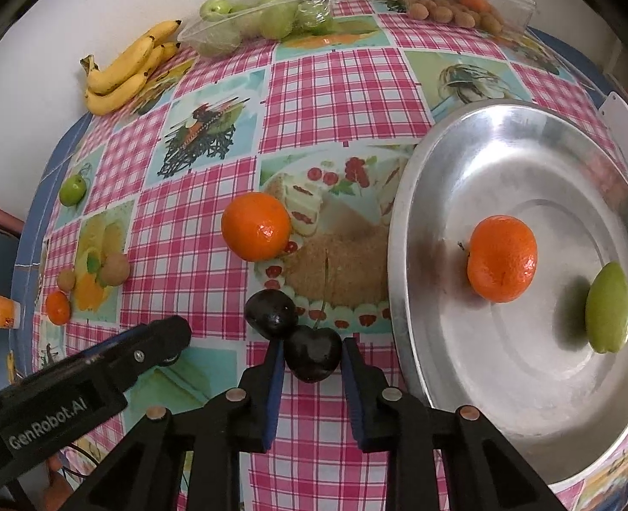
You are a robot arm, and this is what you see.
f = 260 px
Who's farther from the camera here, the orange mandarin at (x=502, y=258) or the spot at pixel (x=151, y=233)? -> the spot at pixel (x=151, y=233)
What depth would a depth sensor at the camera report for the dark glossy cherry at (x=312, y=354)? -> 10.8 cm
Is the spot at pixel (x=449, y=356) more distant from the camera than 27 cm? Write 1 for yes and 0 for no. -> 0
